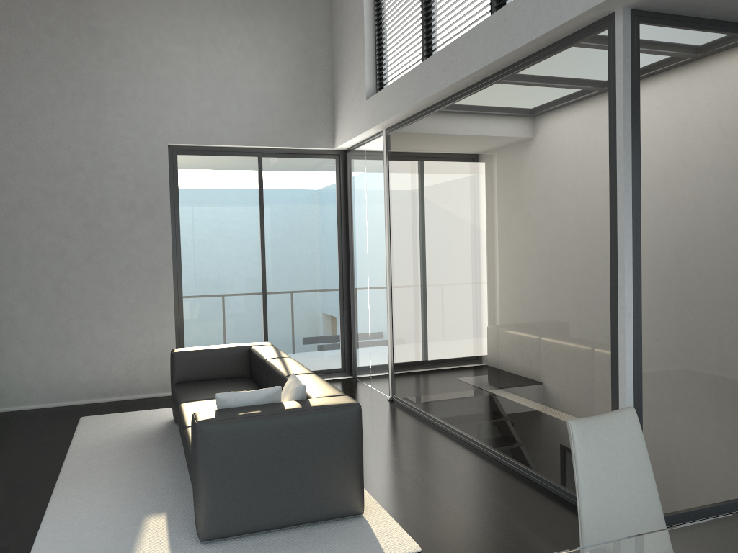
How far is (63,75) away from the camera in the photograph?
6458mm

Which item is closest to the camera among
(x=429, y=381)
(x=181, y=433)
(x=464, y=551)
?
(x=464, y=551)

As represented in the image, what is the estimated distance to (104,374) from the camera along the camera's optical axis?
6677mm

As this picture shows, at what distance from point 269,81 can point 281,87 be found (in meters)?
0.14

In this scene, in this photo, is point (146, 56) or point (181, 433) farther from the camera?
point (146, 56)

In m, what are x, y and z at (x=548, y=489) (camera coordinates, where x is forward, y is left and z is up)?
(3.97, -1.11, -1.33)

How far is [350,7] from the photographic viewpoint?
21.9ft

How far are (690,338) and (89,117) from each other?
5.89 m

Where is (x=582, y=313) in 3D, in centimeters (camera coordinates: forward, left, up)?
(359, -120, -21)

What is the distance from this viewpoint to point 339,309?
7.65 metres

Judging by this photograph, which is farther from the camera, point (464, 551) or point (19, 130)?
point (19, 130)

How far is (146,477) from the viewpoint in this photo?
14.3ft

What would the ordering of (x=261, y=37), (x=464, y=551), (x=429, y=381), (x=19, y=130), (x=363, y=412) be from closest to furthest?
(x=464, y=551) → (x=429, y=381) → (x=363, y=412) → (x=19, y=130) → (x=261, y=37)

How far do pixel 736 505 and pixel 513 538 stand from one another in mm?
1330

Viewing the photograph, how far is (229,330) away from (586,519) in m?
5.70

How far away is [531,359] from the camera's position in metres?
4.09

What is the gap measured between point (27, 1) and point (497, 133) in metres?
5.01

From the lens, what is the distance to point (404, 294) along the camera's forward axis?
6015 millimetres

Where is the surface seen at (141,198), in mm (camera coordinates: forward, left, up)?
(6742, 2398, 825)

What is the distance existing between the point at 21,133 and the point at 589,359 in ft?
18.9

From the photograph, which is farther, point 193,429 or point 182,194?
point 182,194

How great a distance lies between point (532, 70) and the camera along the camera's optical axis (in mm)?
3950

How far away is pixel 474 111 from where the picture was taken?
15.2 ft
